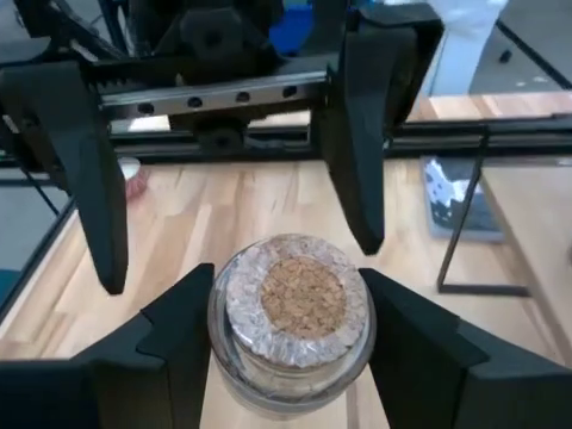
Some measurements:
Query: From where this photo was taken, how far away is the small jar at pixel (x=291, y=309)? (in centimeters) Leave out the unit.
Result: 8.0
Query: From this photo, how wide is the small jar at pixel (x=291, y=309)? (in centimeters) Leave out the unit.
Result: 3.6
